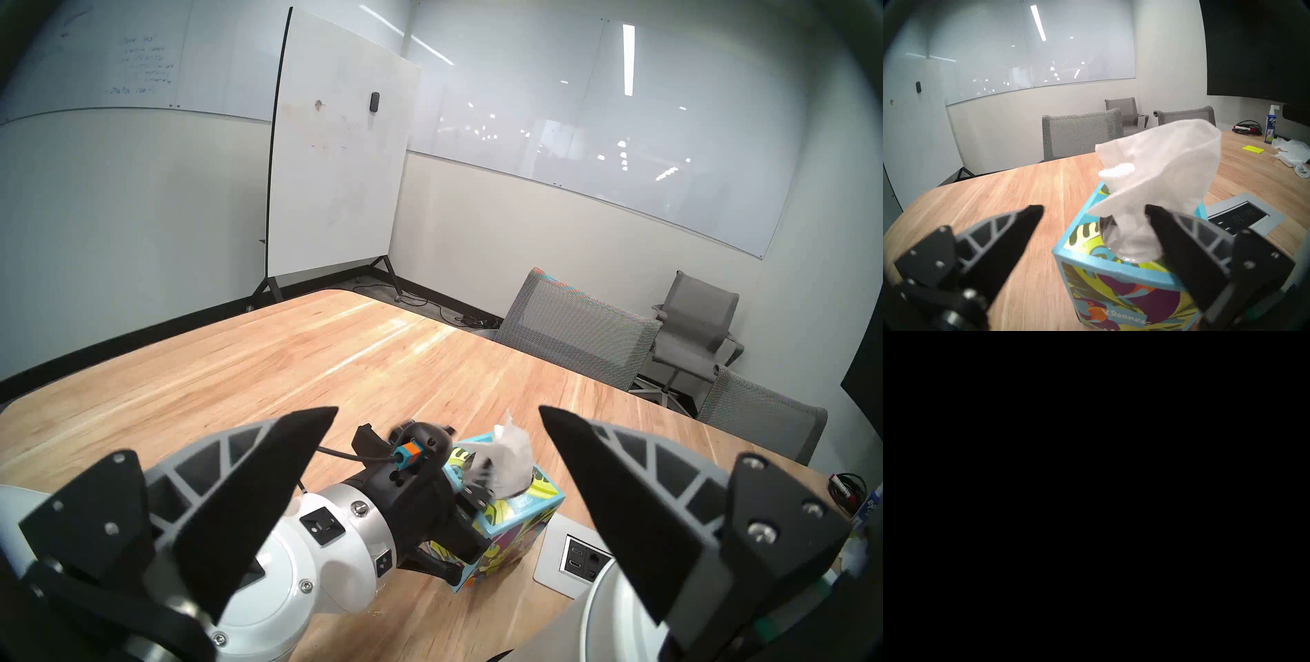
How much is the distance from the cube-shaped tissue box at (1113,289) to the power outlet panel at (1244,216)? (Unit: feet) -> 1.1 feet
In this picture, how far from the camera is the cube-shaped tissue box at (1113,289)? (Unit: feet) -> 0.3 feet
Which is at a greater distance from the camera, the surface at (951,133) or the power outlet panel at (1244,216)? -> The surface at (951,133)
